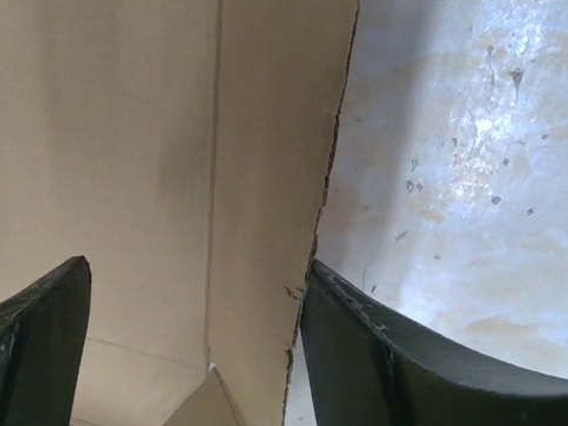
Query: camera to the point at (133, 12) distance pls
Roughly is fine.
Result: Approx. 15 cm
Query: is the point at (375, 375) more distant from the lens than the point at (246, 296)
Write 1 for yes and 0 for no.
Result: 0
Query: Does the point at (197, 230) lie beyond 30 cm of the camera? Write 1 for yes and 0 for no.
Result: 0
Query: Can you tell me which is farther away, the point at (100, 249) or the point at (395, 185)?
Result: The point at (100, 249)
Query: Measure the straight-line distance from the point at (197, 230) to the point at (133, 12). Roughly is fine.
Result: Approx. 8 cm
